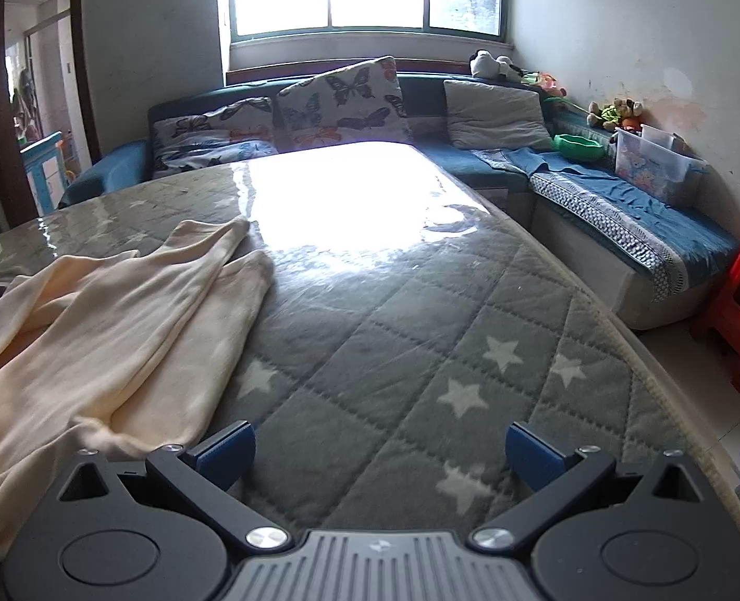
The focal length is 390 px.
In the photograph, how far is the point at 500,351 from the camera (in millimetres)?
204

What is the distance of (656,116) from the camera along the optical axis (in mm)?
1441

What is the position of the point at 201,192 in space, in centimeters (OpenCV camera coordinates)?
(-20.4, -13.4, 43.0)

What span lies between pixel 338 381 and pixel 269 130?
1.840 metres

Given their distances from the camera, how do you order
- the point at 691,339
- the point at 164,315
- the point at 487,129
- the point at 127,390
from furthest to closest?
1. the point at 487,129
2. the point at 691,339
3. the point at 164,315
4. the point at 127,390

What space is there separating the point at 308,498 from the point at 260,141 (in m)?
1.818

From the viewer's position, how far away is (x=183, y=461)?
3.37 inches

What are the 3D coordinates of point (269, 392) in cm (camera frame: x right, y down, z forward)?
(-5.0, 4.5, 18.4)

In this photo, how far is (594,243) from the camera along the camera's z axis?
4.099ft

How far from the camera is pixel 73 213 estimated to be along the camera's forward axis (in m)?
0.446

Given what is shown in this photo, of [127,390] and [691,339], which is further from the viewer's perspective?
[691,339]

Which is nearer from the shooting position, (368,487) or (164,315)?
(368,487)

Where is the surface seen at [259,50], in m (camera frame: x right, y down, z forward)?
(-0.745, -1.691, 2.149)

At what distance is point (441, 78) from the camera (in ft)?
6.128

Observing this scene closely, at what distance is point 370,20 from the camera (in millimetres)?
2297

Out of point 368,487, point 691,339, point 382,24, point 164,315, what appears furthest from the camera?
point 382,24

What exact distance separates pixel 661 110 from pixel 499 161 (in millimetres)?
986

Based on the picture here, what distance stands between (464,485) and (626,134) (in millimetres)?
1948

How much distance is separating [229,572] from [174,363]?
0.168m

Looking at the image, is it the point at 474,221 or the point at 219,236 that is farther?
the point at 474,221

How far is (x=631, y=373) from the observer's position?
0.609ft

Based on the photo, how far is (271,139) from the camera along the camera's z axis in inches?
68.79

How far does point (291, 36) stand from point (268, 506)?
2.790 meters
